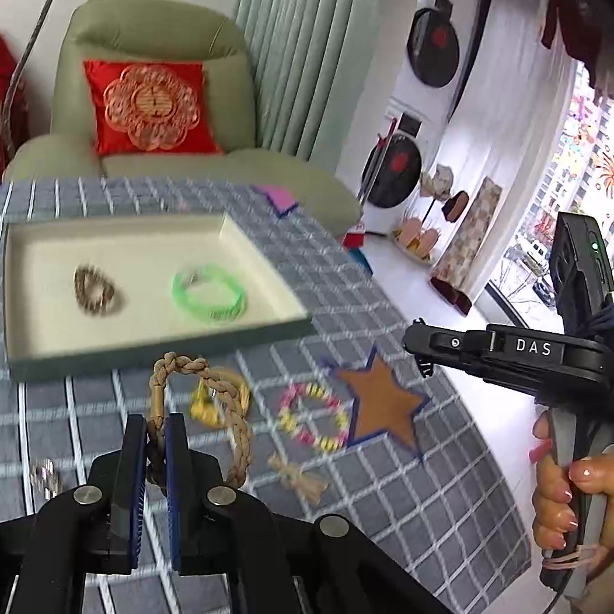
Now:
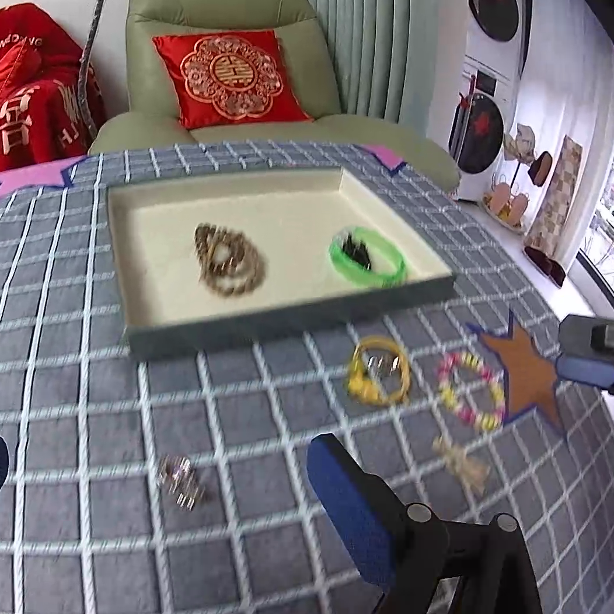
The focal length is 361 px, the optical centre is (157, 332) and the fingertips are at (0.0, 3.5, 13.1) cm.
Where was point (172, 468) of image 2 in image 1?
[40, 469]
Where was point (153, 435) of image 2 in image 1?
[27, 443]
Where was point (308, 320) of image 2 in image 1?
[163, 353]
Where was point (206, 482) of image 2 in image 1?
[67, 482]
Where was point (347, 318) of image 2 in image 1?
[200, 352]
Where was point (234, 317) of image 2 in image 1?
[96, 351]
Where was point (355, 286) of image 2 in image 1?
[206, 326]
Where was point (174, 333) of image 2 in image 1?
[46, 362]
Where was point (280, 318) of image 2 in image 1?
[137, 351]
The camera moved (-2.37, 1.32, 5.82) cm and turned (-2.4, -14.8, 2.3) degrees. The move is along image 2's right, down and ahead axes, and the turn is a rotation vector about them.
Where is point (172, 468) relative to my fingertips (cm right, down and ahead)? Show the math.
Same point in image 1: (40, 469)
Lens distortion: too large to triangulate
Depth ≈ 18.8 cm
Right of the camera ≈ 0.8 cm
Down from the camera ≈ 7.4 cm
Offset = (right, down, depth) − fingertips = (0.8, 7.4, 18.8) − (0.0, 3.5, 13.1) = (0.8, 3.9, 5.7) cm
Between the fingers? no
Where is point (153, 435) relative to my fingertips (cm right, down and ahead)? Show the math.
Same point in image 1: (27, 443)
Lens distortion: too large to triangulate
Depth ≈ 20.4 cm
Right of the camera ≈ -0.2 cm
Down from the camera ≈ 6.0 cm
Offset = (right, down, depth) − fingertips = (-0.2, 6.0, 20.4) − (0.0, 3.5, 13.1) = (-0.2, 2.5, 7.3) cm
Between the fingers? no
